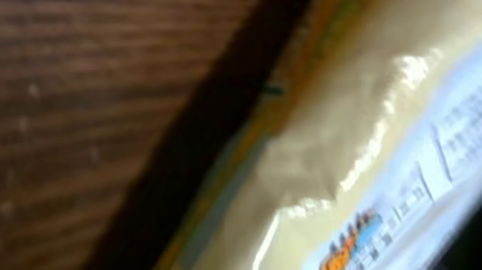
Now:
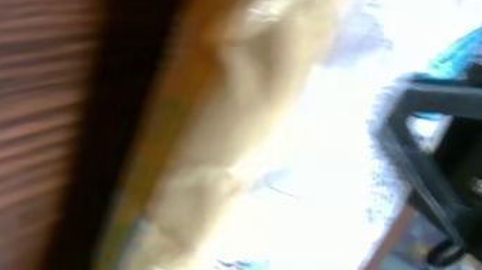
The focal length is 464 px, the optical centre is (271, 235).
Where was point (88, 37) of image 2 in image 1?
moved
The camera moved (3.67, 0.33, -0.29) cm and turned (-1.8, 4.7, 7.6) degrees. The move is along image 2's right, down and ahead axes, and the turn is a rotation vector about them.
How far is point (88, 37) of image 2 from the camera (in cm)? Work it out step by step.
Same point in image 1: it moved, so can't triangulate
Depth by eye ≈ 10.4 cm
